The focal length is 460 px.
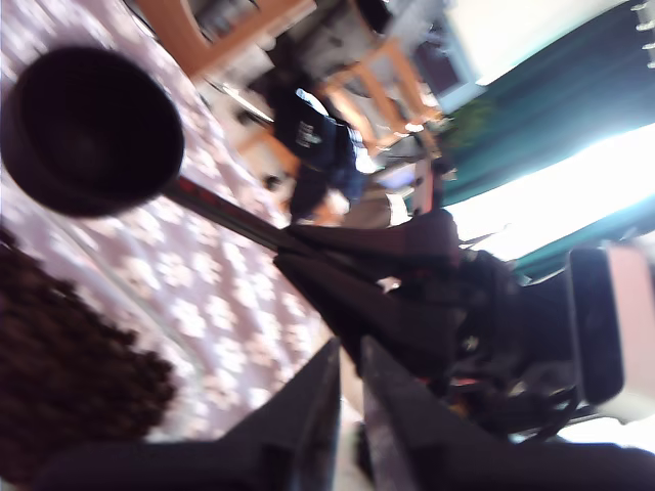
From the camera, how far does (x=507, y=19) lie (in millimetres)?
2973

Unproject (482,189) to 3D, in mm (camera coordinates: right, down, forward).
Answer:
(1151, -476, 3608)

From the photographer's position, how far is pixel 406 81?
2045 mm

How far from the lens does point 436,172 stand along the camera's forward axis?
26.4 centimetres

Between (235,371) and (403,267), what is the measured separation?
241mm

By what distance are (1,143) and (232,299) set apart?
33.6cm

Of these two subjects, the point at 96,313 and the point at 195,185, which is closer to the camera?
the point at 195,185

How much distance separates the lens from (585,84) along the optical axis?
10.341 ft

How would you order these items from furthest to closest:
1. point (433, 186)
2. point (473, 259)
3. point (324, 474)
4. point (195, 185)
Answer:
point (433, 186) → point (473, 259) → point (195, 185) → point (324, 474)

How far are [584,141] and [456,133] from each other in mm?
877

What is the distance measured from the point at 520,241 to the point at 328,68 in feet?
7.575

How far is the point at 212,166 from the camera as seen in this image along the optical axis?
0.518 meters

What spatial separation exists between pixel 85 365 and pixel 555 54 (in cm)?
360.8

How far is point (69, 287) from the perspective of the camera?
255 millimetres

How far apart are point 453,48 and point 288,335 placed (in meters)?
3.069

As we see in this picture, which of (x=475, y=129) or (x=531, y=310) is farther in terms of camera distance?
(x=475, y=129)

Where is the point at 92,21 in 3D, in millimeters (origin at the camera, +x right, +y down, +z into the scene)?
(-231, -218, 443)

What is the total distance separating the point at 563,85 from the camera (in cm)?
319.7

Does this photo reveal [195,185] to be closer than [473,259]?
Yes

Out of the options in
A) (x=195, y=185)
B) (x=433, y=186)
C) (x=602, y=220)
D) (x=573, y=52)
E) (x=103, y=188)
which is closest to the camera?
(x=103, y=188)

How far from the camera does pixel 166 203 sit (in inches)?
16.63

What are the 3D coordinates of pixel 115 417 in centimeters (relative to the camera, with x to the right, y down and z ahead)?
(-11.4, 8.7, 24.2)

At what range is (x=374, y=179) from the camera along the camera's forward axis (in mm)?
3258
